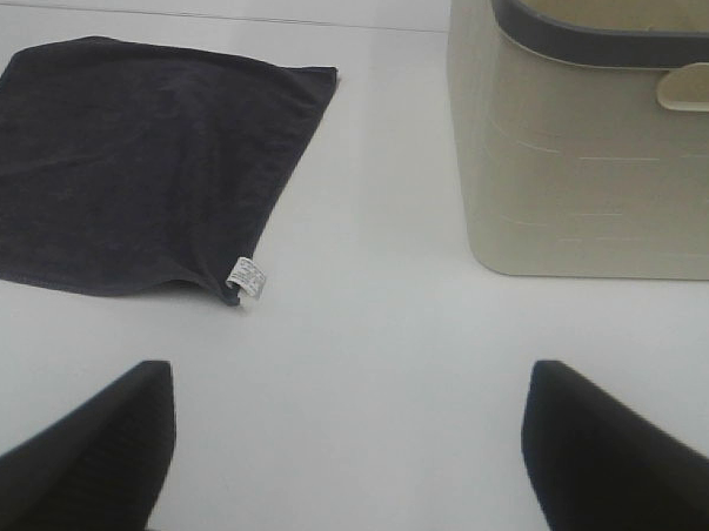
**Question:** Compute the depth of the spot at pixel <193, 226> in camera coordinates. Use cm. Just the number.
**Answer:** 47

**Question:** Tell me how far into the scene the spot at pixel <425, 387> sits, measured from the camera. Use cm. Just the number.
**Answer:** 40

**Question:** Tell which is farther away: the spot at pixel <466, 502> or the spot at pixel <363, 94>.
**Answer:** spot at pixel <363, 94>

**Question:** How far would I have to move to get from the spot at pixel <466, 502> to the spot at pixel <425, 387> in a straight line? Use cm. Just the number.
**Answer:** 8

**Question:** Verify: the spot at pixel <148, 385> has smaller depth from the camera than the spot at pixel <245, 435>. True or false?
**Answer:** True.

**Question:** Range to the spot at pixel <510, 161>? Use cm. Just the number.
**Answer:** 36

